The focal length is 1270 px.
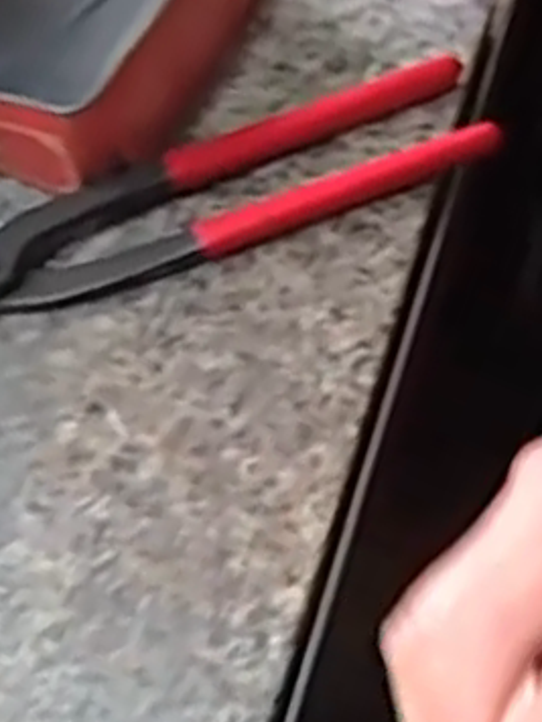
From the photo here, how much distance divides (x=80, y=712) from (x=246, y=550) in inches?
2.57

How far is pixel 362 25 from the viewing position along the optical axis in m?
0.463

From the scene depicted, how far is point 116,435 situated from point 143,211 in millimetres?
78

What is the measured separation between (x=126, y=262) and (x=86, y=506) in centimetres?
8.3

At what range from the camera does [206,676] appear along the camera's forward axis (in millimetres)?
351

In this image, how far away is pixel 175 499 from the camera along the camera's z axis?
37.8 cm

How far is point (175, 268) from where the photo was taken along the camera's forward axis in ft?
1.364

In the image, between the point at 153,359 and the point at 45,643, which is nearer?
the point at 45,643

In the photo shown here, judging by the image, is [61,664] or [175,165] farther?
[175,165]

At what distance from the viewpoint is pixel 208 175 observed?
0.427m

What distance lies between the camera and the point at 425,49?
0.456 m

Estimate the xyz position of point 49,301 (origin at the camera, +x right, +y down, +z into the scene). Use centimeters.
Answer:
(-7.0, -1.9, 41.2)

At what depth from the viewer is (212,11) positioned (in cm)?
46.7

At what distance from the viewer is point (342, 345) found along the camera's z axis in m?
0.400

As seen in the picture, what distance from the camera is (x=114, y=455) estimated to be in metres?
0.387

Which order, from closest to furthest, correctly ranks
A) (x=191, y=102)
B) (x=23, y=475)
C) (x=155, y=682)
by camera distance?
(x=155, y=682) → (x=23, y=475) → (x=191, y=102)

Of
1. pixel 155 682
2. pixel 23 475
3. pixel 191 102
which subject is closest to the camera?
pixel 155 682

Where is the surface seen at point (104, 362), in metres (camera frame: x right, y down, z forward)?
(-0.052, 0.001, 0.403)

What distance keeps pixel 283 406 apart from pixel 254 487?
0.093 feet

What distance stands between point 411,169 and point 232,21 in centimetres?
9.7

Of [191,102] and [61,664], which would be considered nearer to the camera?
[61,664]

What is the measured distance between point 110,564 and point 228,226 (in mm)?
117

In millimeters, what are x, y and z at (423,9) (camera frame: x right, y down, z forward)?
(55, -125, 463)
